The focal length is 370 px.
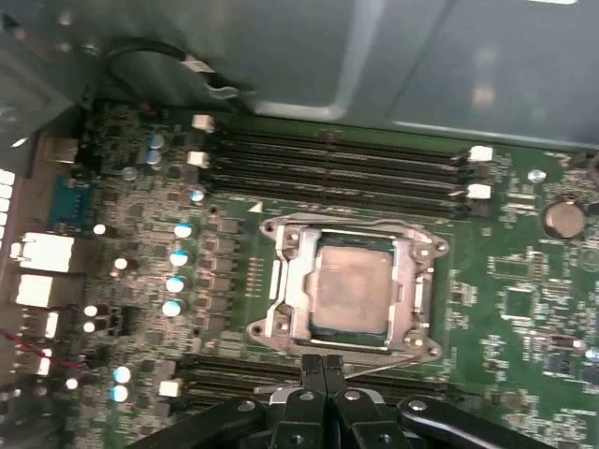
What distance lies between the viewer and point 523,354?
197 mm

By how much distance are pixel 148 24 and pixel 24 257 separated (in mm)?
119

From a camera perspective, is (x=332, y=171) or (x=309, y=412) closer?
(x=309, y=412)

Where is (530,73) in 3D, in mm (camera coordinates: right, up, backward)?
(93, 62, -146)

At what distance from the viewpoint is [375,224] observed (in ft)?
0.664

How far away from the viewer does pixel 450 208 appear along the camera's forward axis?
0.203m

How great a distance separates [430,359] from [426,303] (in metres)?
0.030

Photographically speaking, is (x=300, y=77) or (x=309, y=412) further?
(x=300, y=77)

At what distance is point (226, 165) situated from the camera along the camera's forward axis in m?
0.204

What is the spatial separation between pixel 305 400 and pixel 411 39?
0.128 metres

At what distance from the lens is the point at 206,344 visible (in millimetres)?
196

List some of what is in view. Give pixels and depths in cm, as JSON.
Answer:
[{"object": "cpu", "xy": [350, 288], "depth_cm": 19.3}, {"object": "board", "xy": [524, 310], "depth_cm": 20.0}, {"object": "thin lever", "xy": [378, 367], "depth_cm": 19.4}, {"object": "cover", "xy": [404, 281], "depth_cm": 19.4}]

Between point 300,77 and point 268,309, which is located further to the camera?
point 268,309

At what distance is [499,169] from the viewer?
0.684 feet

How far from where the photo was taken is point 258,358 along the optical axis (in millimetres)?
195

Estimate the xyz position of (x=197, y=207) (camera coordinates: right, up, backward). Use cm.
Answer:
(-5.5, 1.2, -20.5)

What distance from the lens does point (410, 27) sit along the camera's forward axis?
129 mm

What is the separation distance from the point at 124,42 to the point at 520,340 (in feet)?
0.793
